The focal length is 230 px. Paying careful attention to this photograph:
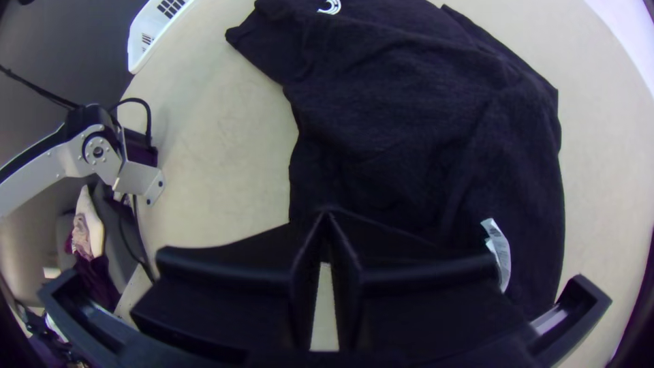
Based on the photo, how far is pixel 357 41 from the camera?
0.152 metres

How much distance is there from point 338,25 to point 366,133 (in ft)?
0.299

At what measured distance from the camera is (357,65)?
15.3 centimetres

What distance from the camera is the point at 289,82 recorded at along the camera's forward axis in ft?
0.607

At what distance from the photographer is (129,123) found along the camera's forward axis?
31.3 centimetres

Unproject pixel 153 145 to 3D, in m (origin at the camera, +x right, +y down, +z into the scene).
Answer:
(-0.247, -0.015, 0.265)

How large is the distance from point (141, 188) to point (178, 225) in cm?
8.7

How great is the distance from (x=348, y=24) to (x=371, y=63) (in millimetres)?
40

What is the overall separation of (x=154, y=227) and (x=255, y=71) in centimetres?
23.8

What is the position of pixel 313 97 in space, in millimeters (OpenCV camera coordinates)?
(-10, -42, 161)

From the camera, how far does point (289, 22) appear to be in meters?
0.195

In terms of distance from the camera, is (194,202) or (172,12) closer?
(194,202)

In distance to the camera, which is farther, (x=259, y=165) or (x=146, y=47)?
(x=146, y=47)

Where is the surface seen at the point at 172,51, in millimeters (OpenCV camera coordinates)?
(-268, -181, 308)

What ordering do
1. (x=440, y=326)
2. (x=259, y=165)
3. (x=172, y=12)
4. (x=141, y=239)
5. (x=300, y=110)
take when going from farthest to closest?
(x=172, y=12)
(x=141, y=239)
(x=259, y=165)
(x=300, y=110)
(x=440, y=326)

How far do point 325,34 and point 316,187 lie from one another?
11.8cm

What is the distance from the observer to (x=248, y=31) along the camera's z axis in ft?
0.759

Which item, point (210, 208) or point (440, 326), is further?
point (210, 208)

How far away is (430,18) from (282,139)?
0.164 metres

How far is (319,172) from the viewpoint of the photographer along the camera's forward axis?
0.158 m

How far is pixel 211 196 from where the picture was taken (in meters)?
0.213

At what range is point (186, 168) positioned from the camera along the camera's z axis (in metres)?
0.233

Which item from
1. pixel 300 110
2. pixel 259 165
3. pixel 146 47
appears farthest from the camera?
pixel 146 47
